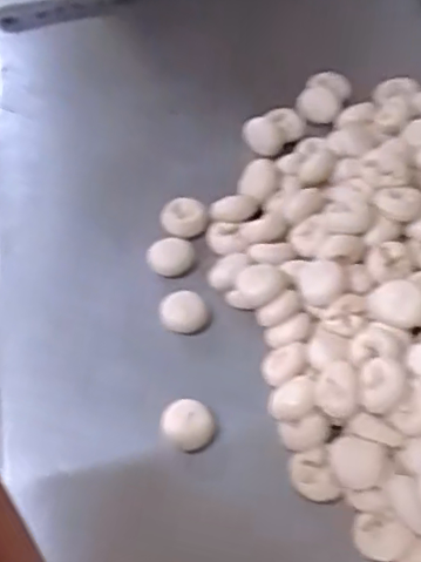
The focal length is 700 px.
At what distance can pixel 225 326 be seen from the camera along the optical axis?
2.407 feet

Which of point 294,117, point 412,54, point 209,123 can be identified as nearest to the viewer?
point 294,117

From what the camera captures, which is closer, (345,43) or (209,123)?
(209,123)

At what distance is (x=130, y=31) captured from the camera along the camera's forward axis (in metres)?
1.073

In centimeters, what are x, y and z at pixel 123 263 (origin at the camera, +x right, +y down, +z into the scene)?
(-9.8, -2.0, 79.8)

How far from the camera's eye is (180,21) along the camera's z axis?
1.075 meters

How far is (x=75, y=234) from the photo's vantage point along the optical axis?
83.0 cm

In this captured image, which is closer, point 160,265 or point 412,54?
point 160,265

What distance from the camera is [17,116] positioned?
0.962 meters

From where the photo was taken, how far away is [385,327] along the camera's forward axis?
662 mm

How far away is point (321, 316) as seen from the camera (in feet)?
2.262

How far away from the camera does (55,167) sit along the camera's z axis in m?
0.912

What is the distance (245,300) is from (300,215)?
0.123m

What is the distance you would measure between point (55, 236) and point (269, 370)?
311 mm

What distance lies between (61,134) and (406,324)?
541 mm

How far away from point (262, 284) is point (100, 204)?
24.9cm

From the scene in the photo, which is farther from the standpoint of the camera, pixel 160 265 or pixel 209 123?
pixel 209 123

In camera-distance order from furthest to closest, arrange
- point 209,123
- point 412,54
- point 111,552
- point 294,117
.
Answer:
point 412,54, point 209,123, point 294,117, point 111,552

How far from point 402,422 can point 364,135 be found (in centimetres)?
36.5

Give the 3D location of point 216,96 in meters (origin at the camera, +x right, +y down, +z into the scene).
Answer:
(0.008, -0.265, 1.022)

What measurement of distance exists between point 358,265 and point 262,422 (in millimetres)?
186

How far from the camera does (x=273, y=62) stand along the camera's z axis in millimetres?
1257

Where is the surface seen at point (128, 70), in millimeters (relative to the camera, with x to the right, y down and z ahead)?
(-121, -310, 1047)
